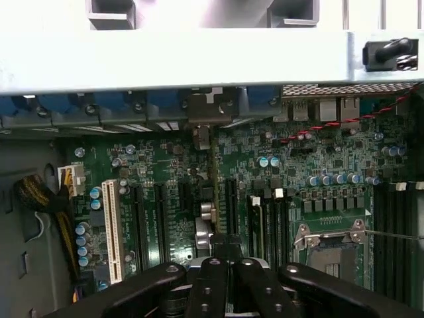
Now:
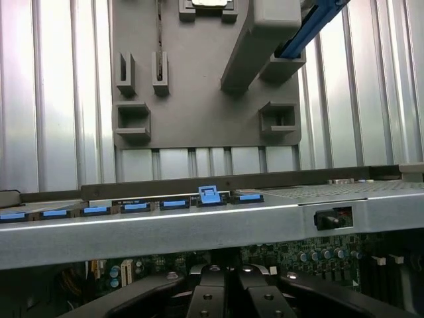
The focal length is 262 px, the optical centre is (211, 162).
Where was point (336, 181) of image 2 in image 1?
hidden
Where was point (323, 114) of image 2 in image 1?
[344, 20]
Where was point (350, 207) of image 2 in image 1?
[417, 40]
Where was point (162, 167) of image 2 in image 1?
hidden
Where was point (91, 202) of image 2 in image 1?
hidden
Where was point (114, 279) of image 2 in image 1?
[95, 200]
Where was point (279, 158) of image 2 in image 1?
hidden
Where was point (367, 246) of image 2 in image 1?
[385, 171]
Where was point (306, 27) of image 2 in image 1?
out of view
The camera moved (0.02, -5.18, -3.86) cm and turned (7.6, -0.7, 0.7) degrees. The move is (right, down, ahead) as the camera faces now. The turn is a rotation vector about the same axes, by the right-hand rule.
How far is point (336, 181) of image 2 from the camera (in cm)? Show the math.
In image 1: hidden, so can't triangulate
Depth ≈ 28.0 cm
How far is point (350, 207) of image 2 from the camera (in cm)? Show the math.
In image 1: (417, 40)
Lens distortion: small
Corrected for the turn = (417, 40) rotated by (-7.6, 0.7, -0.7) degrees = (410, 77)
Shift in y = 77 - 207 = -130 px
Pixels from centre = 77 - 162 = -85 px
Depth = (focal length × move down - pixels from centre × move ahead) / shift = (262 × (-5.18) - (-85) × (-3.86)) / (-130) = (-1357.16 - 328.1) / (-130) = -1685.26 / (-130) = 13.0 cm
